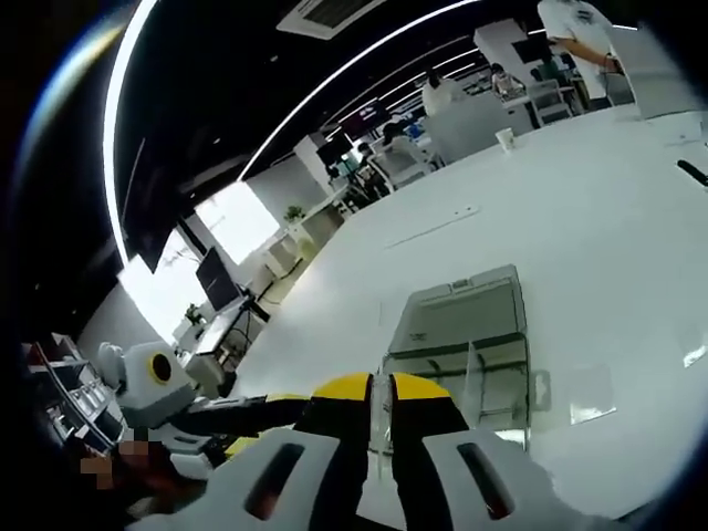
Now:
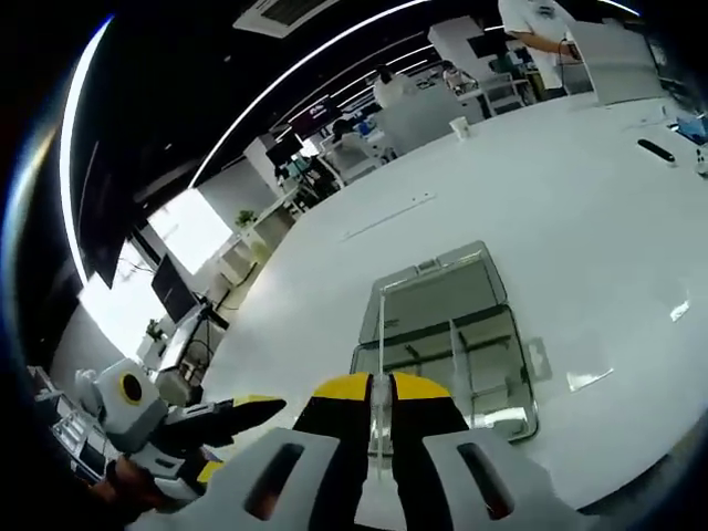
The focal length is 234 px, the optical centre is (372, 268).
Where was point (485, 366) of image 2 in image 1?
[497, 388]
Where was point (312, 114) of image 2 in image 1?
[362, 116]
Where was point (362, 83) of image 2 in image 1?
[410, 85]
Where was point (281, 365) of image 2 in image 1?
[315, 362]
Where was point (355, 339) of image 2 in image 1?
[386, 348]
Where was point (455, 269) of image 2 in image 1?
[485, 290]
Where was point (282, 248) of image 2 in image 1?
[328, 248]
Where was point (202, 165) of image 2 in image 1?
[252, 160]
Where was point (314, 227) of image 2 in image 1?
[360, 231]
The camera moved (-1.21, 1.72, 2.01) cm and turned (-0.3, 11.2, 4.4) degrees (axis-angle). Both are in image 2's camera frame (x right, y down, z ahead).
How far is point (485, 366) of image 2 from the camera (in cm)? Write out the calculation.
Match in image 1: (497, 388)
Lens distortion: too large to triangulate
Depth by eye ≈ 19.0 cm
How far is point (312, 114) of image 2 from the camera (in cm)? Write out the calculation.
Match in image 1: (362, 116)
Lens distortion: too large to triangulate
Depth by eye ≈ 241.5 cm
